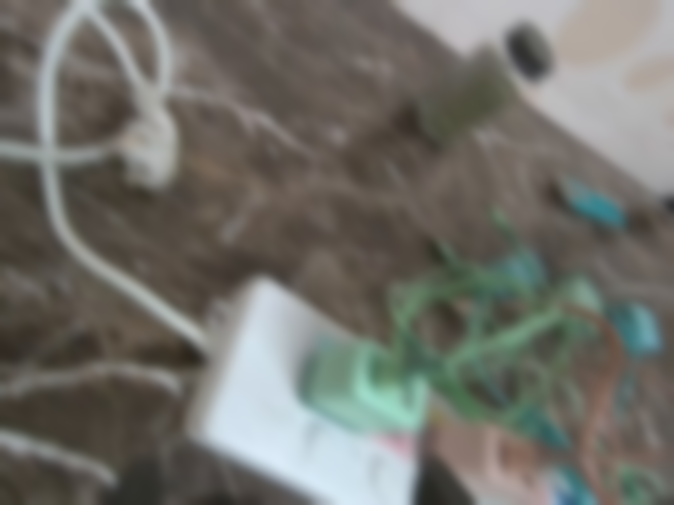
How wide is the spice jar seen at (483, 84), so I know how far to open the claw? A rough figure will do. Approx. 53 mm
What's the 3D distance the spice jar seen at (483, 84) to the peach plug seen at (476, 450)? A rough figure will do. Approx. 262 mm
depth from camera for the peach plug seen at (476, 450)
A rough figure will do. Approx. 218 mm
